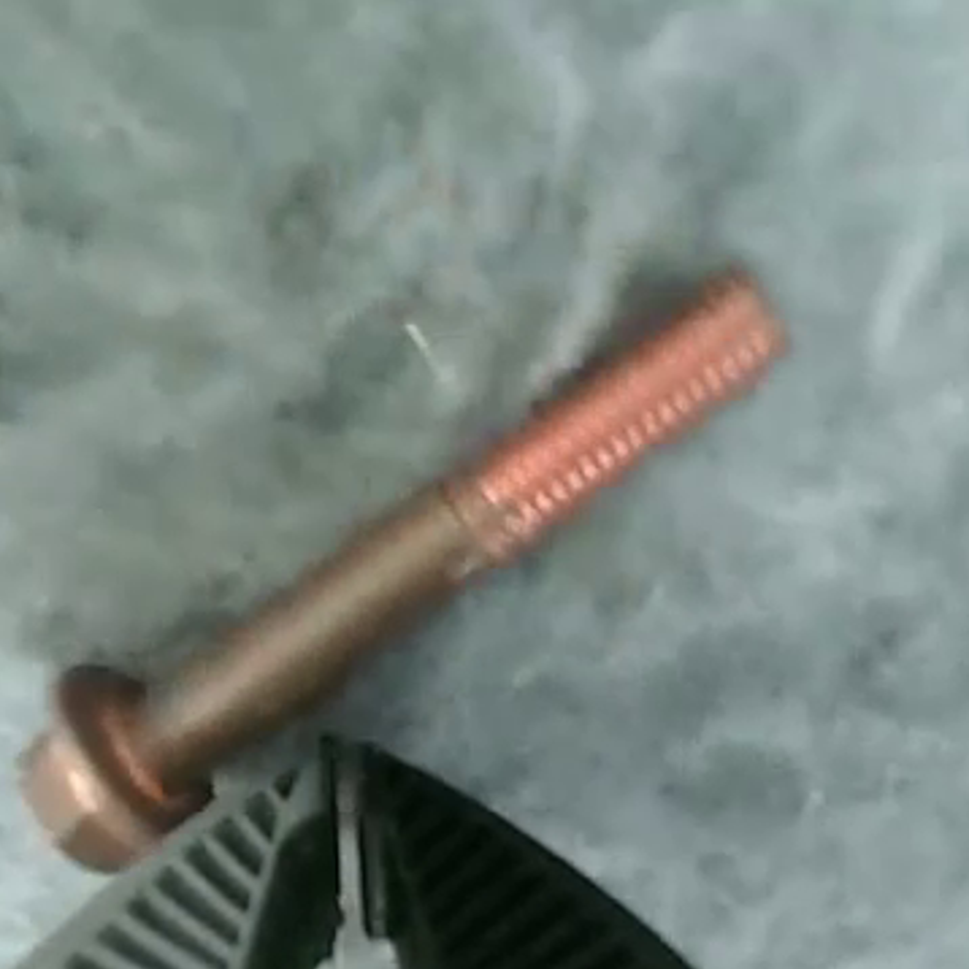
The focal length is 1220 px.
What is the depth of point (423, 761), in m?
0.115
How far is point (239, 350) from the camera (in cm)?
9.6
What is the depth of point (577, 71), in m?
0.087
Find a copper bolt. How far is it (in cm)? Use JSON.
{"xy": [426, 550], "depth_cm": 10.2}
